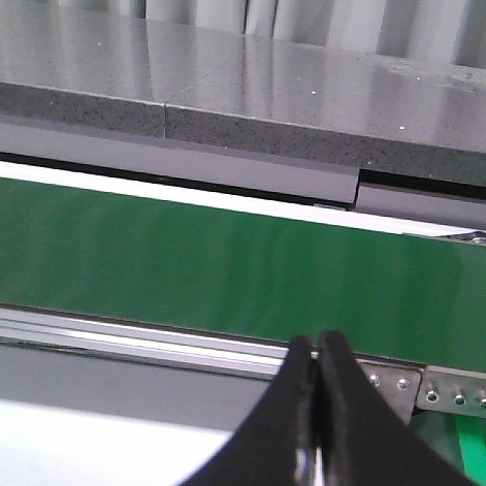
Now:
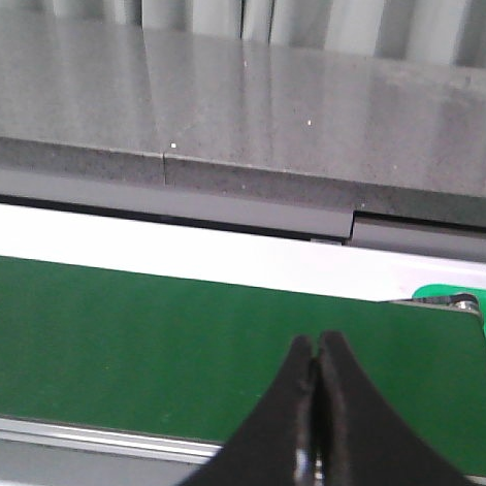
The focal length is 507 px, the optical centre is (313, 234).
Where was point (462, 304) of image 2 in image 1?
[477, 240]
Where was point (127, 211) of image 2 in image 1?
[124, 168]
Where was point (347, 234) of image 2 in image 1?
[351, 199]
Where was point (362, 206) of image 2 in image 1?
[368, 164]
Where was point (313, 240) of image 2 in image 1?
[316, 205]
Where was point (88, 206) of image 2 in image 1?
[83, 163]
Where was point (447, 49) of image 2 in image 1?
[448, 48]
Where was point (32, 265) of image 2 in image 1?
[22, 186]
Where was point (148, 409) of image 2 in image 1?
[142, 307]
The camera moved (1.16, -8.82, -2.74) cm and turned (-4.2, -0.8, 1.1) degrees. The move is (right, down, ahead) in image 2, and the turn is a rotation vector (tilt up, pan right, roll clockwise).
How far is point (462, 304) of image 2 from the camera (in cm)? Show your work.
Match in image 1: (477, 240)
Lens distortion: small
With the camera's turn undone = (477, 240) rotated by (4.2, 0.8, -1.1) degrees = (485, 199)
Parallax in y = 199 - 304 = -105 px
Pixels from centre = 199 - 234 = -35 px
Depth = (focal length × move down - pixels from centre × move ahead) / parallax = (507 × (-8.82) - (-35) × (-2.74)) / (-105) = (-4471.74 - 95.9) / (-105) = -4567.64 / (-105) = 43.5 cm
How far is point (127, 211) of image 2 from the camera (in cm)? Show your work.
Match in image 1: (124, 168)
Lens distortion: small
With the camera's turn undone = (124, 168) rotated by (4.2, 0.8, -1.1) degrees = (128, 134)
Parallax in y = 134 - 211 = -77 px
Pixels from centre = 134 - 234 = -100 px
Depth = (focal length × move down - pixels from centre × move ahead) / parallax = (507 × (-8.82) - (-100) × (-2.74)) / (-77) = (-4471.74 - 274) / (-77) = -4745.74 / (-77) = 61.6 cm
